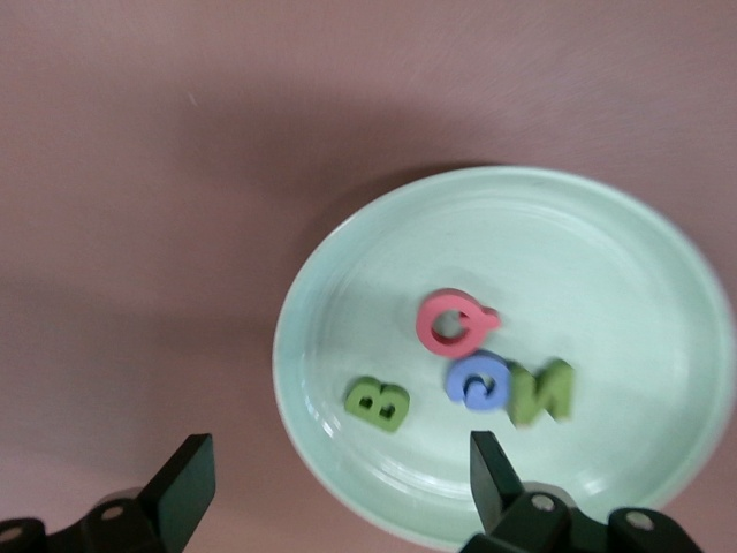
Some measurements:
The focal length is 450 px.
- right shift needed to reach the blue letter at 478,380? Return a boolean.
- True
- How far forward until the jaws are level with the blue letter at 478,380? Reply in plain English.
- The remaining forward travel before the fingers are even with the blue letter at 478,380 is 5.2 centimetres.
